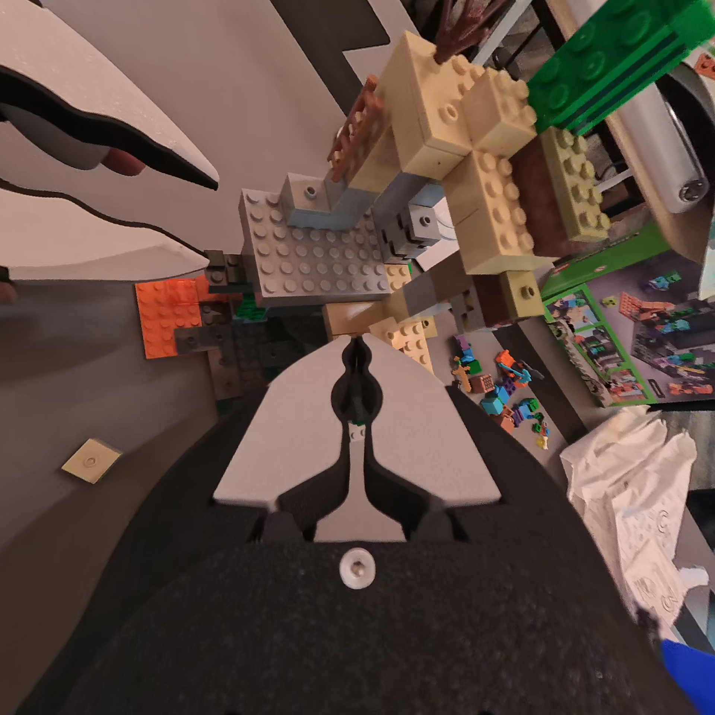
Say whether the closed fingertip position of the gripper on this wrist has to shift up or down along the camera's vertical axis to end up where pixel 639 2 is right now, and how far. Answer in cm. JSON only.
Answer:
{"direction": "up", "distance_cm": 6.9}

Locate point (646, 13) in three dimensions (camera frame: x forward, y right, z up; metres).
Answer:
(0.063, 0.061, 0.073)

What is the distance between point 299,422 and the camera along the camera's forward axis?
0.082 metres

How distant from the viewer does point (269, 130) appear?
0.248m

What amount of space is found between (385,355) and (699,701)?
1.546ft

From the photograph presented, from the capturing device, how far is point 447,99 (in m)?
0.085

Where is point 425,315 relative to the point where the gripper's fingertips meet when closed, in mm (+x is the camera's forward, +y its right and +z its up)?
(2, 33, 12)

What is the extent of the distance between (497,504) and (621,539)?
40.3 centimetres

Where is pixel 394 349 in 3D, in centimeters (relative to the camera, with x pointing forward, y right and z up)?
(11.4, 1.4, 0.3)

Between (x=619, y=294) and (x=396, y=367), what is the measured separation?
357 mm

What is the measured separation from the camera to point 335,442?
0.251 feet

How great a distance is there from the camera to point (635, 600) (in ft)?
1.031

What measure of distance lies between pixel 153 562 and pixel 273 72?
0.354 m

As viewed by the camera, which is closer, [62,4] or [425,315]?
[425,315]

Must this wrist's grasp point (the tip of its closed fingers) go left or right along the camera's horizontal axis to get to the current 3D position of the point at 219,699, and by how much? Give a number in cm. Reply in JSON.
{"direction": "left", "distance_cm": 1.7}

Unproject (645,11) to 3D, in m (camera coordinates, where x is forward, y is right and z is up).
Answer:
(0.064, 0.061, 0.073)

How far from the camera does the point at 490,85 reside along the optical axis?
3.13 inches

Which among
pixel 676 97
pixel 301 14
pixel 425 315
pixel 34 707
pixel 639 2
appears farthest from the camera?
pixel 301 14

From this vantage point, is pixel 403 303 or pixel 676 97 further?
pixel 676 97

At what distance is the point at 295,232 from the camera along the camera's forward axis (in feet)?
0.432

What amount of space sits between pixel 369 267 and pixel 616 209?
1.849 meters

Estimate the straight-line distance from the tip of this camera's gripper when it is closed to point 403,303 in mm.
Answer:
29

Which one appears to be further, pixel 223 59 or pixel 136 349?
pixel 223 59

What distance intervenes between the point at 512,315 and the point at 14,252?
148mm

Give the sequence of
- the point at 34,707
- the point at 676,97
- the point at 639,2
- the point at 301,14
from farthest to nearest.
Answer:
the point at 301,14 > the point at 676,97 > the point at 639,2 > the point at 34,707

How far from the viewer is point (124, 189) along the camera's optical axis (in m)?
0.190

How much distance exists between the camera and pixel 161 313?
0.601 ft
